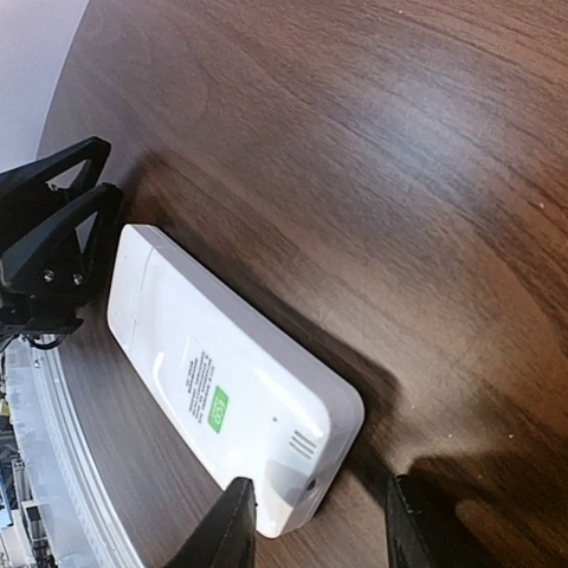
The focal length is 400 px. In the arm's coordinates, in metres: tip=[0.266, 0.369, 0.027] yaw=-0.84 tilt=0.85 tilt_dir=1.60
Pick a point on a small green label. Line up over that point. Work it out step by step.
Small green label: at (218, 411)
Where the gripper would land: (346, 484)
Gap right in the picture ≈ -0.037 m
Gap up in the picture ≈ 0.017 m
Picture right, in the arm's axes = (cos(yaw), sin(yaw)) = (cos(-0.84), sin(-0.84)) = (0.667, -0.745)
Picture up, in the arm's axes = (-sin(yaw), cos(yaw)) = (0.745, 0.667)
Move = gap right · picture right + gap up · picture up = -0.037 · (0.667, -0.745) + 0.017 · (0.745, 0.667) = (-0.012, 0.039) m
Target = tip + move = (0.266, 0.369) + (-0.012, 0.039) = (0.254, 0.408) m
Length of the move = √((-0.012)² + 0.039²) = 0.041 m
Lined up before moving (within 0.02 m)? 0.041 ≥ 0.02, so no
